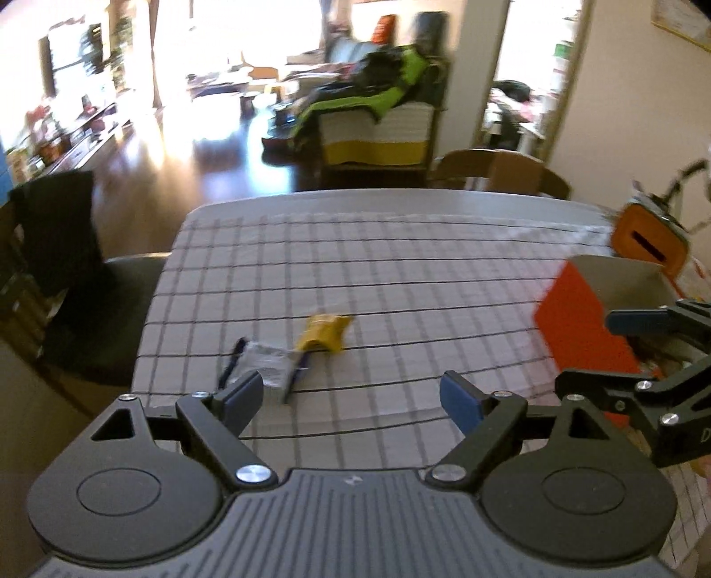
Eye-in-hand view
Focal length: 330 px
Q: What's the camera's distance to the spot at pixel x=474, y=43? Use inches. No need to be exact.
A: 62 inches
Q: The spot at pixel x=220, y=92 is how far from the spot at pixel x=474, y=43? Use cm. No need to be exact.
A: 235 centimetres
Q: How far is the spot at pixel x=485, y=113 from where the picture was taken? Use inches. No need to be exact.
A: 79 inches
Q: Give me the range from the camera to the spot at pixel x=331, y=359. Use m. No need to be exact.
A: 0.35 metres
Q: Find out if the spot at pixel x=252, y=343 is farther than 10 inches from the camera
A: yes
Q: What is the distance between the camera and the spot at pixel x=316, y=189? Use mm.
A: 2110 millimetres
